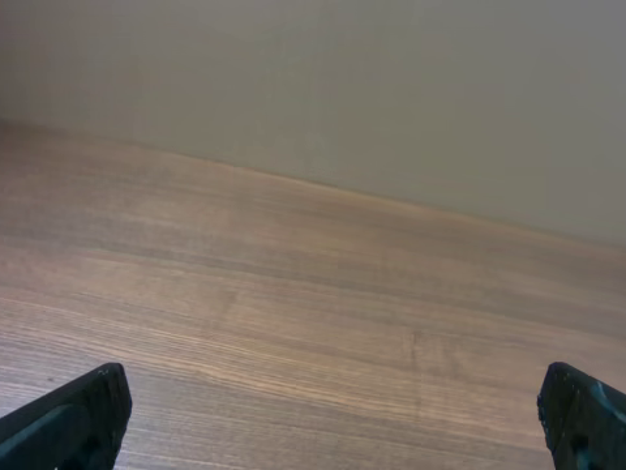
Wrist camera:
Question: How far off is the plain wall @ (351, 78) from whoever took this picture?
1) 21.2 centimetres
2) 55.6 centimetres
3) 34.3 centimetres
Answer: 2

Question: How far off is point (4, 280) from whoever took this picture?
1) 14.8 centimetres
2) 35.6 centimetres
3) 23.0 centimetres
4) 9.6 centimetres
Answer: 2

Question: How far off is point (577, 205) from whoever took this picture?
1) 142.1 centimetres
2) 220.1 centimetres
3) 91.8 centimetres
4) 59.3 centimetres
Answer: 4

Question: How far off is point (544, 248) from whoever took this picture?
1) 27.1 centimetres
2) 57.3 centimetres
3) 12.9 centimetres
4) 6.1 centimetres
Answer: 2

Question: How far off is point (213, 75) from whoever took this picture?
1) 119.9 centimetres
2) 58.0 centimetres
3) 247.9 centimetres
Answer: 2

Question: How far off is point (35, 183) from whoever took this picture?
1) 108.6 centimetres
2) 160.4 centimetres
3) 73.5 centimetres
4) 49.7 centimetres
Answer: 4

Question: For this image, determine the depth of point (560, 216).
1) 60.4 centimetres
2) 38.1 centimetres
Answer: 1

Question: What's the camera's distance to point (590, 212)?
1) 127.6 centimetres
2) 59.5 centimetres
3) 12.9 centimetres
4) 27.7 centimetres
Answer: 2

